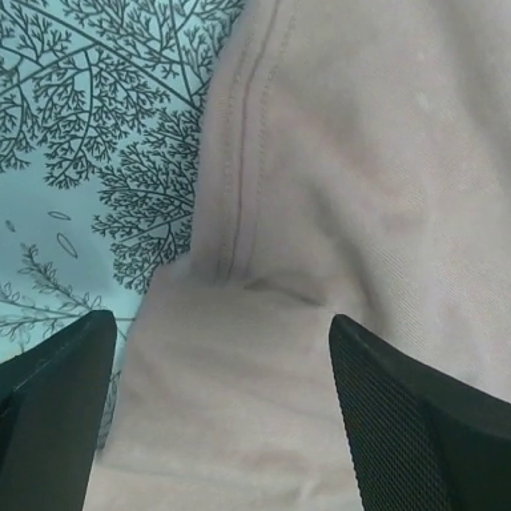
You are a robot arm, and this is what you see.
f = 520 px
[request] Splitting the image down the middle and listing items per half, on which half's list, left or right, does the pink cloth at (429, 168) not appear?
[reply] left
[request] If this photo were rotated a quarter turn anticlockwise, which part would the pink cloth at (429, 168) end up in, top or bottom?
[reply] top
